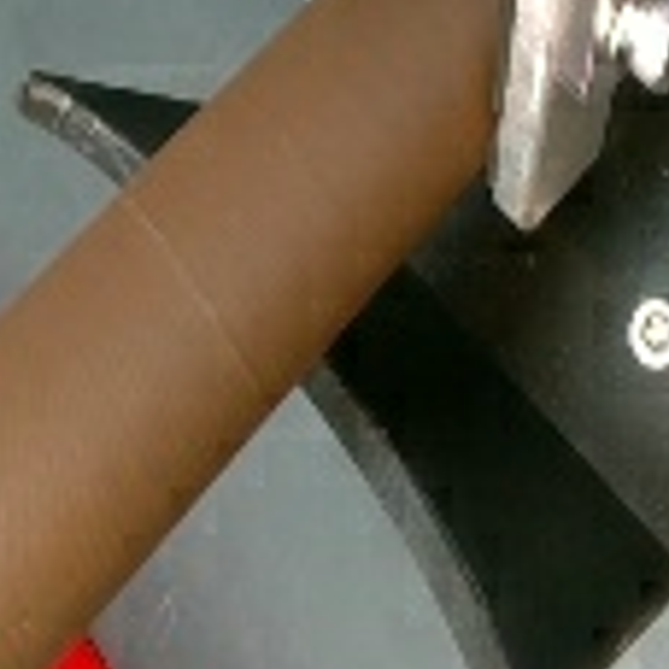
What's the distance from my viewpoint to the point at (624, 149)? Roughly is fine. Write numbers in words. Seventeen centimetres
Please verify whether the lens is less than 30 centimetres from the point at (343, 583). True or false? True
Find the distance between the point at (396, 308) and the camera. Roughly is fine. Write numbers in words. Eighteen centimetres
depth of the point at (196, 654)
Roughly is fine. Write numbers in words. Twenty-five centimetres
